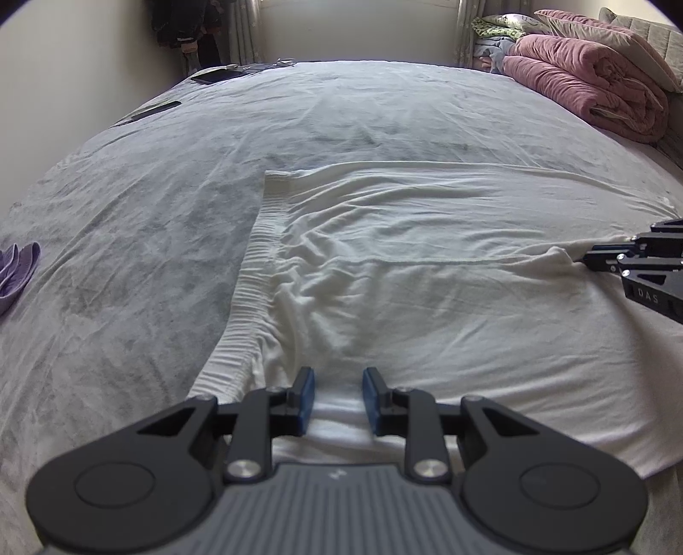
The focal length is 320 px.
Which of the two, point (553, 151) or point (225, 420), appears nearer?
point (225, 420)

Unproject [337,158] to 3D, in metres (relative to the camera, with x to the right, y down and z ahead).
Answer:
(0.001, -0.165, 0.344)

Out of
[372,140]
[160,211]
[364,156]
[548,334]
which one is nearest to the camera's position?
[548,334]

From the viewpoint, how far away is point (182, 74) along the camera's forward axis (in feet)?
5.80

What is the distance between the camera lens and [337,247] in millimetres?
219

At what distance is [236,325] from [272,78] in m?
1.00

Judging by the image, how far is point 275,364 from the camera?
0.17 meters

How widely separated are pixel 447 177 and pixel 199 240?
0.26 metres

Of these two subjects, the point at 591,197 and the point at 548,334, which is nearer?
the point at 548,334

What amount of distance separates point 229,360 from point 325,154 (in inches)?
11.13

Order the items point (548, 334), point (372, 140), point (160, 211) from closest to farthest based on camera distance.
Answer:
point (548, 334) → point (160, 211) → point (372, 140)

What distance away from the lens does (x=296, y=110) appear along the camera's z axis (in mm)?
505

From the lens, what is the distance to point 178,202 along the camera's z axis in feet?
0.99

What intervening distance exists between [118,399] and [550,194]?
1.464 ft

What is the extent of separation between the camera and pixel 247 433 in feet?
0.24

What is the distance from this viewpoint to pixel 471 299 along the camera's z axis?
0.638ft

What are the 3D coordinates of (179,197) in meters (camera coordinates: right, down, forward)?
(-0.172, -0.112, 0.306)

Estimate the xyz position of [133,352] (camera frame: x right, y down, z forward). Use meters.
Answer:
(-0.133, 0.034, 0.177)

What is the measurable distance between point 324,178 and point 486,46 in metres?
2.11

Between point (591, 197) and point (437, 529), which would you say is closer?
point (437, 529)

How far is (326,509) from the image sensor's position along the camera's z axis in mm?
49

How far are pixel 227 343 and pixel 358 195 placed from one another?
0.17 m

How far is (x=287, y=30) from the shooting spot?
170.7 centimetres
